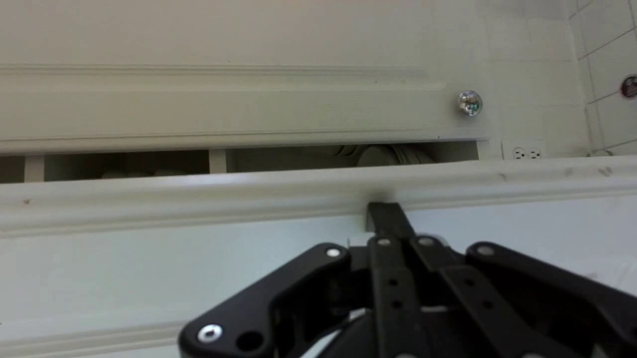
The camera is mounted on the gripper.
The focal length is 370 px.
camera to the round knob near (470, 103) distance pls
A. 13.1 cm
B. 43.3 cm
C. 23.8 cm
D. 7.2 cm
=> B
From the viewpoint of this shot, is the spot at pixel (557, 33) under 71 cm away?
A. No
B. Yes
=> A
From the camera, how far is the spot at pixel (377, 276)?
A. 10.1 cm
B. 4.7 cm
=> A
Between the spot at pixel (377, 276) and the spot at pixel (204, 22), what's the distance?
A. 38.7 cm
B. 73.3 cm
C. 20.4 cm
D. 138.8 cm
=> A
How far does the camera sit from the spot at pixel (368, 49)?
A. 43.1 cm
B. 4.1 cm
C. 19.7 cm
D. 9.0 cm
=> A
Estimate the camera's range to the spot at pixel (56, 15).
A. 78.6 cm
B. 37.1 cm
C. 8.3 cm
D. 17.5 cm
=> B
